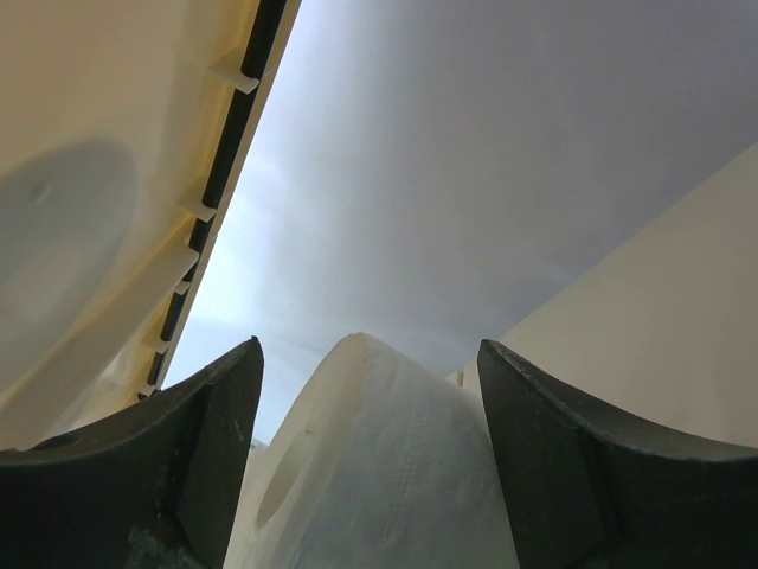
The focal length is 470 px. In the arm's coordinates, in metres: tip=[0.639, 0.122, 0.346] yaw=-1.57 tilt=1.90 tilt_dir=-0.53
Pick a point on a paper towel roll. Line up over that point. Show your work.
Paper towel roll: pixel (374, 474)
Where the gripper would land: (370, 350)
Gap right in the image ≈ -0.017 m
Gap up in the image ≈ -0.035 m
Image right, in the arm's axes = (cos(yaw), sin(yaw)) = (cos(-1.57), sin(-1.57)) = (0.001, -1.000)
Image up, in the arm's axes = (-sin(yaw), cos(yaw)) = (1.000, 0.001)
Move = gap right × image right + gap up × image up = -0.017 × (0.001, -1.000) + (-0.035) × (1.000, 0.001) = (-0.035, 0.017) m
Goal = tip + move = (0.639, 0.122) + (-0.035, 0.017) = (0.604, 0.139) m
Length of the move = √((-0.035)² + 0.017²) = 0.039 m
Lined up before the move (within 0.02 m)? 0.039 ≥ 0.02, so no
